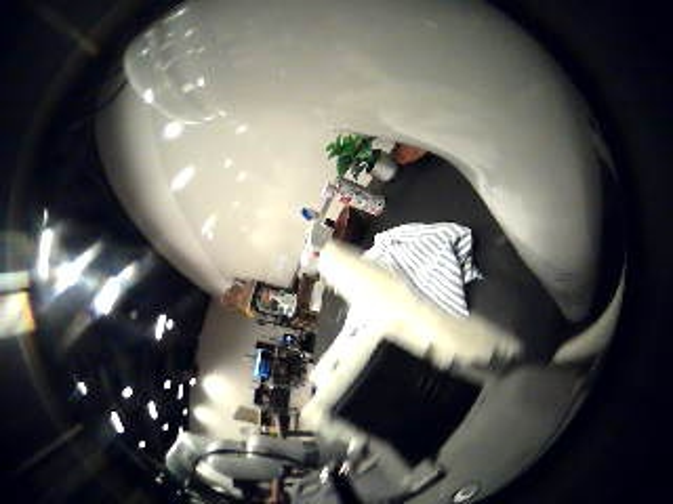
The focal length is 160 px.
Tell me the distance from the camera to point (202, 246). Reply in plain English.
I'd say 5.6 ft.

Is point (272, 156) nearer to the camera than point (284, 383), or the other way round? Reply in plain English.
Point (272, 156), by the look of it.

How far away from the viewer does point (261, 276) sit? Reply in plain English.
The depth is 7.2 ft.

Can you see whether point (213, 347) or point (215, 265) is farther from the camera? Reply in plain English.
Point (213, 347) is more distant.

Distance of point (242, 234) from the lens? Reply in plain English.
Around 4.5 ft.

Estimate the real-world distance between point (215, 265) and point (242, 234). Reply in plain English.
~4.5 ft

Next, the distance between point (202, 246) and point (272, 156). Reply in plain English.
About 5.8 ft apart.

